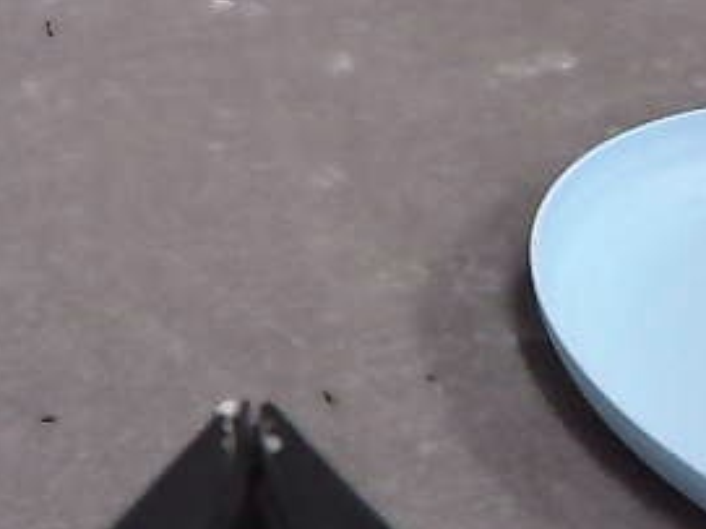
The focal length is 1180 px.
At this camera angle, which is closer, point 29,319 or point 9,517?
point 9,517

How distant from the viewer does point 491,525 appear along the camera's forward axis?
0.917ft

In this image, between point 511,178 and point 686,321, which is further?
point 511,178

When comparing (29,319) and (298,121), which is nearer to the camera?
(29,319)

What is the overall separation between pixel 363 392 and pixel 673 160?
0.432ft

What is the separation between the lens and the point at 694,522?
282mm

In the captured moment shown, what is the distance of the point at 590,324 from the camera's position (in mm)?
330

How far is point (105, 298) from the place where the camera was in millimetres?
344

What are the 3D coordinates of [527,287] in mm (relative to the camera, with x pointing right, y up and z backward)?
(51, -7, -354)

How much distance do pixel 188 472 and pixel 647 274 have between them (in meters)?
0.259

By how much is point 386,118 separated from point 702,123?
11.1 centimetres

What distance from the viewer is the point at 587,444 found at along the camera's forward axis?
0.991 feet

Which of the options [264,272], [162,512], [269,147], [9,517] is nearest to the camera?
[162,512]

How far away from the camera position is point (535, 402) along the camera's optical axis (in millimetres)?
313

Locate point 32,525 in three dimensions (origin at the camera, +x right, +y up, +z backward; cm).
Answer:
(-7.5, -6.1, -27.4)

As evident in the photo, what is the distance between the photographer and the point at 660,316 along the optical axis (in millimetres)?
336

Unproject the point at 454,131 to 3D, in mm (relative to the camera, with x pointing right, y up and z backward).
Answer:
(36, 48, -429)

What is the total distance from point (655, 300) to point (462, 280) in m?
0.054

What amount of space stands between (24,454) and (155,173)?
0.444ft

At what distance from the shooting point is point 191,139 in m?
0.420

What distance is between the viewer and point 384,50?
483mm

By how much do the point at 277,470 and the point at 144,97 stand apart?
1.151ft

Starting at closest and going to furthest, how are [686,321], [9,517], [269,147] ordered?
[9,517] < [686,321] < [269,147]
